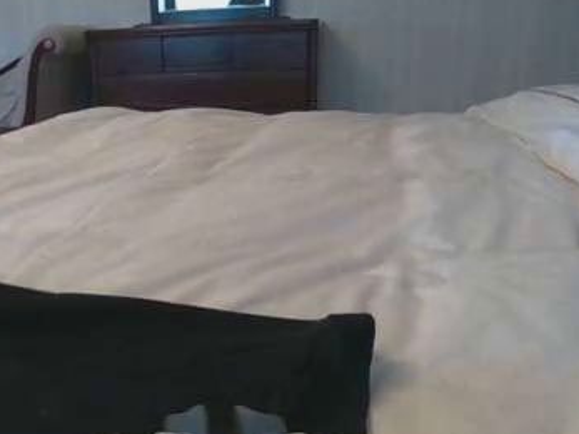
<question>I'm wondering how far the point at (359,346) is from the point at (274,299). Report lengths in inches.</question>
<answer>Around 4.9 inches.</answer>
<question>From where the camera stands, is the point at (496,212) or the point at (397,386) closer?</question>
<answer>The point at (397,386).</answer>
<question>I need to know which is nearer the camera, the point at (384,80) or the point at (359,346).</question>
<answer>The point at (359,346).</answer>
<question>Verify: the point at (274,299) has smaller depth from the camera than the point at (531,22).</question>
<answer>Yes.</answer>
